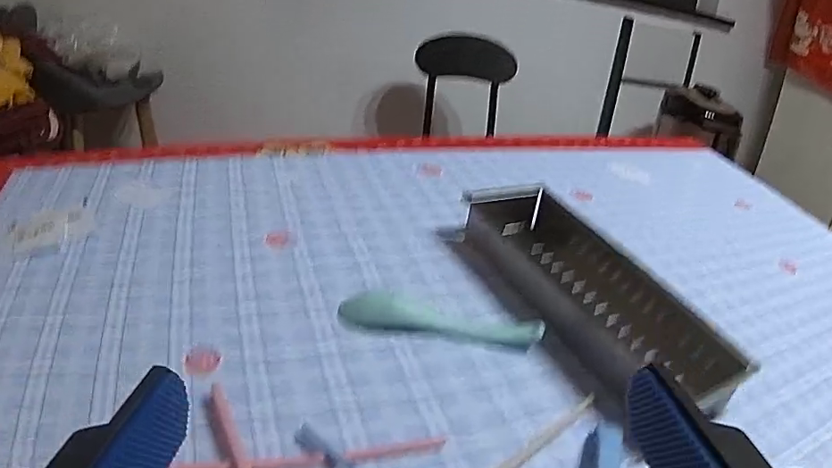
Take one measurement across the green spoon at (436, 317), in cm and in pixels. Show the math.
Real span ≈ 15.0 cm
Endpoints: (340, 305), (543, 331)
Apparent span = √((543 − 340)² + (331 − 305)²) = 205 px
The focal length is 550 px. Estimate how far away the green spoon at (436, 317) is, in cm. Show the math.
Depth = focal length × real span ÷ apparent span = 550 × 15.0 ÷ 205 = 40.2 cm
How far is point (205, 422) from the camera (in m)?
0.298
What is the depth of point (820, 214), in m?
1.619
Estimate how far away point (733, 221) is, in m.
0.626
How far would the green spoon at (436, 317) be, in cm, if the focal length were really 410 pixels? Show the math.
Depth = focal length × real span ÷ apparent span = 410 × 15.0 ÷ 205 = 30.0 cm
